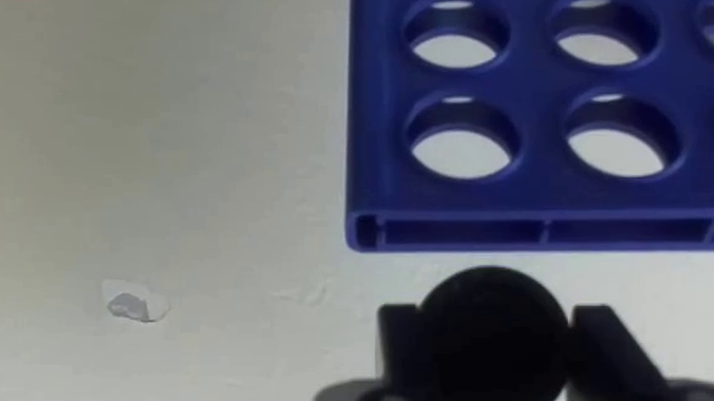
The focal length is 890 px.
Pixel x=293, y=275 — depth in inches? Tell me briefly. I'd say 12.2 inches.
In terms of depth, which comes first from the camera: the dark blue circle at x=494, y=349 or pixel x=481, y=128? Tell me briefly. I'd say the dark blue circle at x=494, y=349.
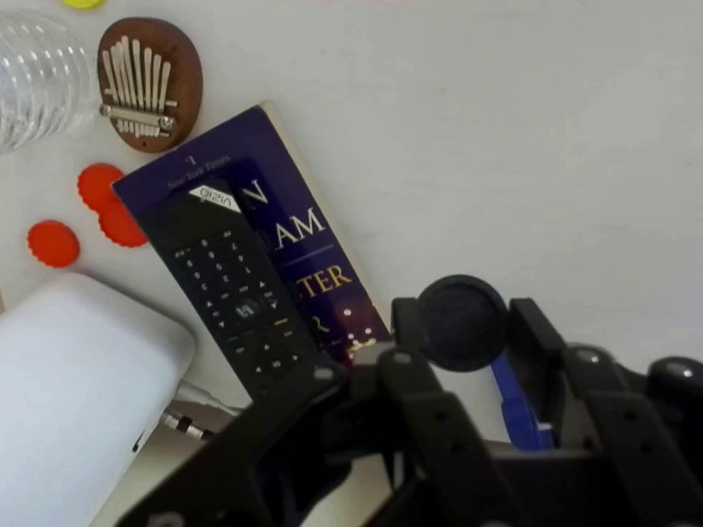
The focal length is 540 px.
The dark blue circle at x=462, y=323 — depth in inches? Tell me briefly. I'd say 6.7 inches.
